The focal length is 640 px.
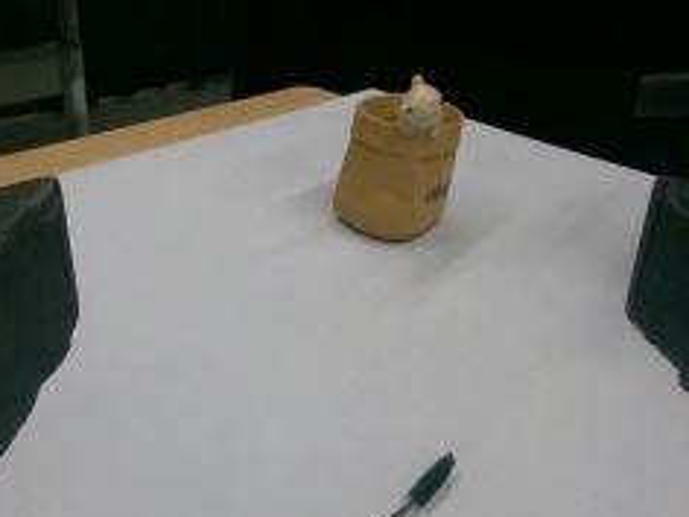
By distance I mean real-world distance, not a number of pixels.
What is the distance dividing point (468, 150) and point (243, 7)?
4.171 ft

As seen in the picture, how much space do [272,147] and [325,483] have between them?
354 mm

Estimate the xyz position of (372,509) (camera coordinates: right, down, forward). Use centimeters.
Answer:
(1.0, 9.6, 24.8)

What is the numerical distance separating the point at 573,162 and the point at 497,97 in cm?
52.7

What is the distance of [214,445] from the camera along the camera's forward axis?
0.263 metres

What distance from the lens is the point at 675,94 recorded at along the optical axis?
0.390 meters

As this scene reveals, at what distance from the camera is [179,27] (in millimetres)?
2703

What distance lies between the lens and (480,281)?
1.311 feet

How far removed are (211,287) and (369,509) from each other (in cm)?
16.1

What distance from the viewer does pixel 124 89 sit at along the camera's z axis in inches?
102.22

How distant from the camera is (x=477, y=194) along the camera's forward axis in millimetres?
512

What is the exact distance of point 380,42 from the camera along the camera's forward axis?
129.5 cm

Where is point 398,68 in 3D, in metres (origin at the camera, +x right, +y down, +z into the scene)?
(0.107, -0.382, 1.266)

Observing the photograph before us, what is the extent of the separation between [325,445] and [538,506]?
88 mm

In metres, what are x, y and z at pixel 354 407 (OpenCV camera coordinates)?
(0.004, 0.067, 0.293)

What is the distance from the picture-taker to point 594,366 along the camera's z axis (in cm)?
34.0

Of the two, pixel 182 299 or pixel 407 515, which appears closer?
pixel 407 515

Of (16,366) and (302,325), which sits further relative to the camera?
(302,325)

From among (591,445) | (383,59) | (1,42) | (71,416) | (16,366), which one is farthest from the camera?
(1,42)

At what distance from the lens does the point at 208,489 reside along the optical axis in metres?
0.245

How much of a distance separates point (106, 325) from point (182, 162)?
217mm

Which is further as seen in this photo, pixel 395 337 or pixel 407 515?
pixel 395 337

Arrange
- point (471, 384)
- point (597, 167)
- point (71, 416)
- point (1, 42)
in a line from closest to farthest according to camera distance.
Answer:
1. point (71, 416)
2. point (471, 384)
3. point (597, 167)
4. point (1, 42)
